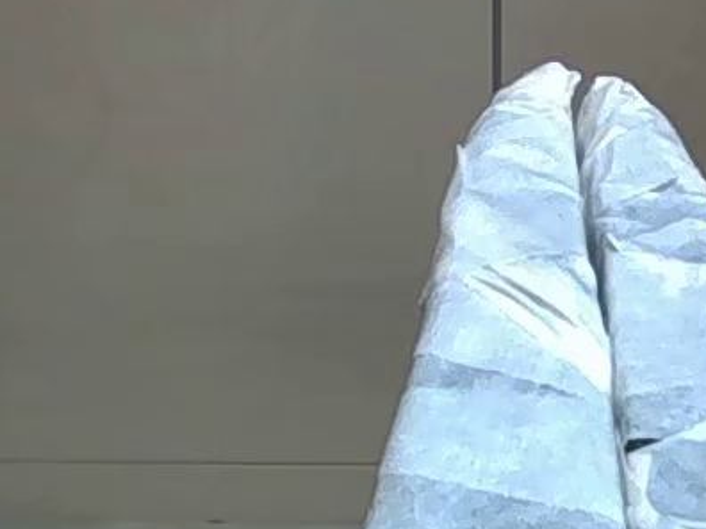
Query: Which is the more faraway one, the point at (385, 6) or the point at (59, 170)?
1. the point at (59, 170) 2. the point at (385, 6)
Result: 1. the point at (59, 170)
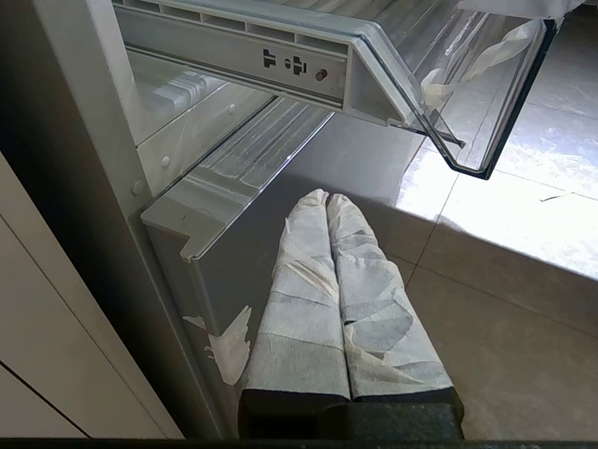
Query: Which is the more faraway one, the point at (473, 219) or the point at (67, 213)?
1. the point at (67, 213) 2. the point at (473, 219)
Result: 2. the point at (473, 219)
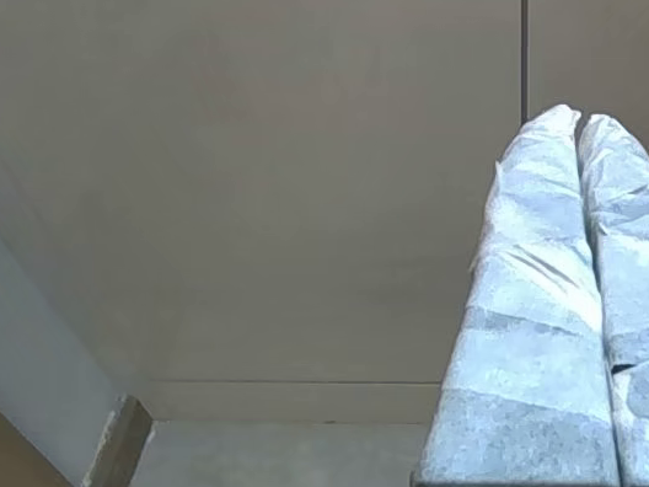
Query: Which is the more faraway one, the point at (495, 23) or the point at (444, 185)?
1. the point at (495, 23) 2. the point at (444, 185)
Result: 2. the point at (444, 185)
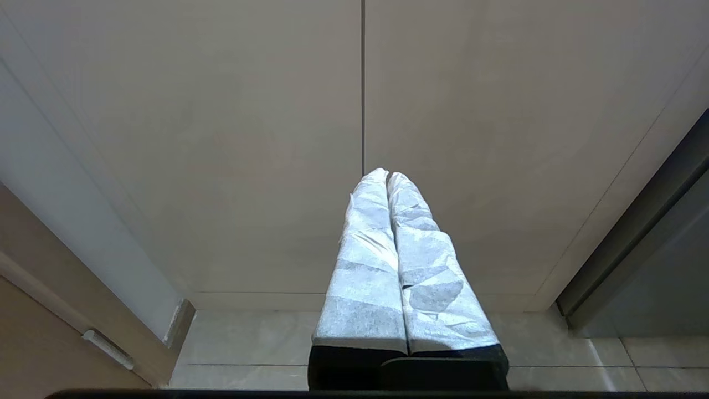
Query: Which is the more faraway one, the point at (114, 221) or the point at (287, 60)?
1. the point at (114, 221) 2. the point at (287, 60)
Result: 1. the point at (114, 221)
